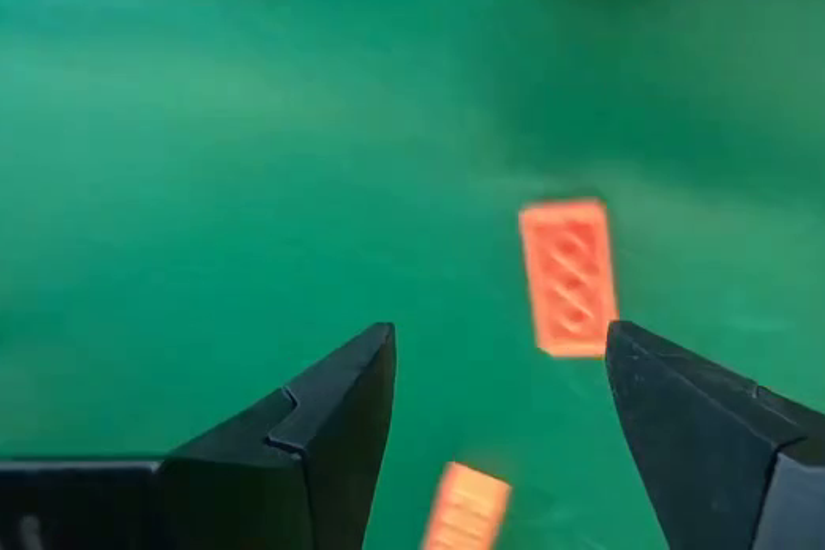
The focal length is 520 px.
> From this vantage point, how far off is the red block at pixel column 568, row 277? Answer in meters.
0.236
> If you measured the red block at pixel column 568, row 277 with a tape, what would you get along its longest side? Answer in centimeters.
7.4
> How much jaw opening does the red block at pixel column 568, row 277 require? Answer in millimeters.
39
